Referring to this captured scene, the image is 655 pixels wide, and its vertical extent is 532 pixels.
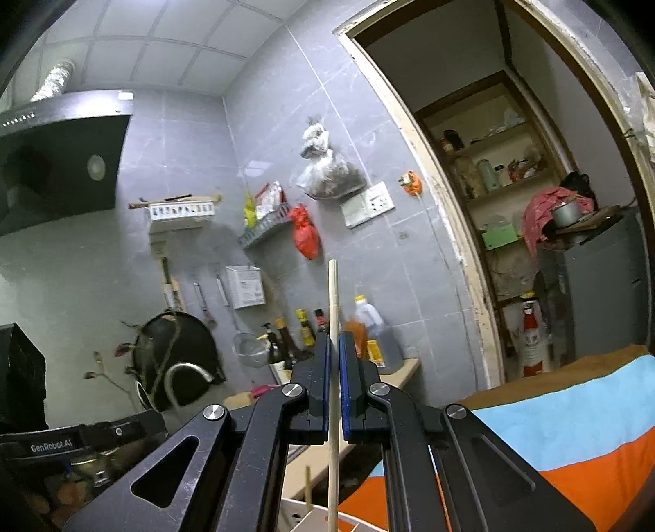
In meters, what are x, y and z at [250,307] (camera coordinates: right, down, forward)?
(-0.311, 0.126, 0.956)

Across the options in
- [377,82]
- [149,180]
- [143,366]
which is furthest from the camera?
[149,180]

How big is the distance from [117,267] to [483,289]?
112.7 centimetres

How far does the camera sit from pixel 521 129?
1.211 metres

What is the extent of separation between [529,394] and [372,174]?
0.698m

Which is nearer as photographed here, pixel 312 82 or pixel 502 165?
pixel 312 82

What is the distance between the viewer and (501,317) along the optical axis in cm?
157.0

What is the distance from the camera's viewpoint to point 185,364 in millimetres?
548

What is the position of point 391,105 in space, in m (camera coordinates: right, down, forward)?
(0.190, -0.522, 0.628)

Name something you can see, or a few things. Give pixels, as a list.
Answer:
- pale wooden chopstick (333, 368)

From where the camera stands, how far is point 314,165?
2.436ft

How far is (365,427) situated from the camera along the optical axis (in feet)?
0.216

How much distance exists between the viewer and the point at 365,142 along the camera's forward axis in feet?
2.309

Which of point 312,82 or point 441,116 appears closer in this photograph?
point 312,82

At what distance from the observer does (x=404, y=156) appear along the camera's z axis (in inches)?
25.40

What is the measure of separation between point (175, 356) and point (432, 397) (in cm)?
82.2

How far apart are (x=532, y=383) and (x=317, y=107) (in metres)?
1.019

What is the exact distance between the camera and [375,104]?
65.2cm
